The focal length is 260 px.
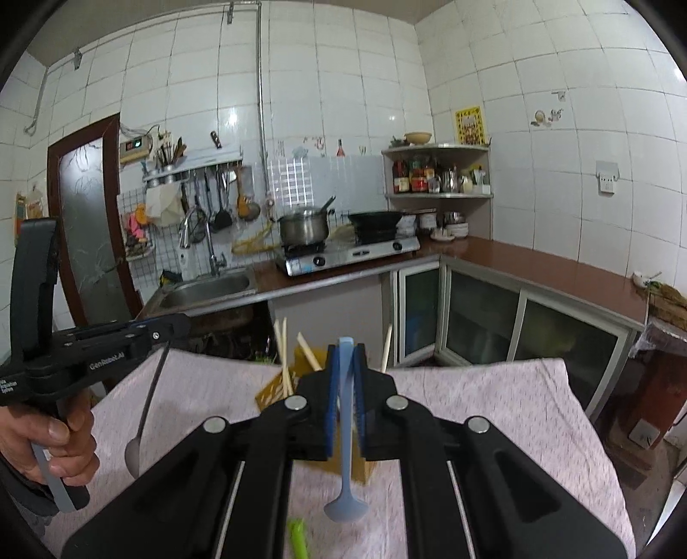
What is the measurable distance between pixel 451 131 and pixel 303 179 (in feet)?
3.90

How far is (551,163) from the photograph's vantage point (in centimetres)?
103.2

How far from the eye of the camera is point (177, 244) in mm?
1317

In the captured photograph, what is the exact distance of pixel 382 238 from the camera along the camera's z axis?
54.49 inches

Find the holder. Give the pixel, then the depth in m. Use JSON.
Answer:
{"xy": [275, 389], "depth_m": 0.340}

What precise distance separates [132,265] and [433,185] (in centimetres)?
195.9

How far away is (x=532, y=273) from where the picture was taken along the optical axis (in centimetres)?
95.6

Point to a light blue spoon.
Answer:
(345, 465)

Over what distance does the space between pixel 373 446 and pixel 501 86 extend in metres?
1.95

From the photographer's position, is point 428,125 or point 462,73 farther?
point 428,125

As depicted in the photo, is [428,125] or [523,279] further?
[428,125]

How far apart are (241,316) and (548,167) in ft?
5.95

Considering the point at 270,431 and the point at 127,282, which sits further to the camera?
the point at 127,282

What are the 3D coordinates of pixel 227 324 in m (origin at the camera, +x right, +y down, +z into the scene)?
(-0.510, 0.181, 1.070)

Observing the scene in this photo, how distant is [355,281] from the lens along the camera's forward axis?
1.26 meters

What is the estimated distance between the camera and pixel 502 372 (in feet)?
1.51

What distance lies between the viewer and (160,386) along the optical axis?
0.48 m

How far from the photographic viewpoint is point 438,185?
1.57m

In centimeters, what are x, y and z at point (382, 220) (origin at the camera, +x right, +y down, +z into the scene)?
(20.4, -33.0, 136.6)
